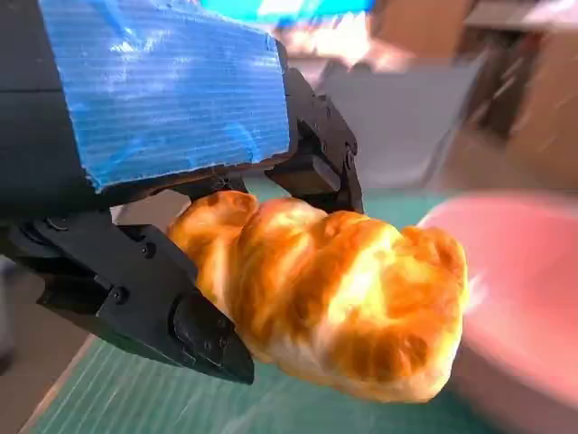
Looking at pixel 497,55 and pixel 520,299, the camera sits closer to pixel 520,299.
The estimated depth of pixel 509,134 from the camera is 2235 millimetres.
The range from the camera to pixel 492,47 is 2384 millimetres.
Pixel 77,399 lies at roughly 242 millimetres from the camera.
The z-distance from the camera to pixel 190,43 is 67 millimetres.
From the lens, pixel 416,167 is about 926 millimetres away.
